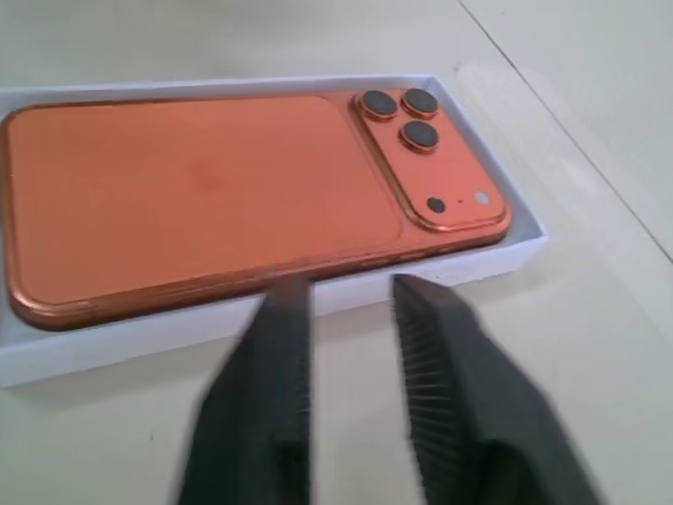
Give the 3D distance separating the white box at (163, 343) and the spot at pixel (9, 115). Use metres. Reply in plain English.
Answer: The estimated distance from the spot at pixel (9, 115) to the white box at (163, 343) is 0.088m.
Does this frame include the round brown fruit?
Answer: No
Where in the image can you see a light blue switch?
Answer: I can't find the light blue switch in this picture.
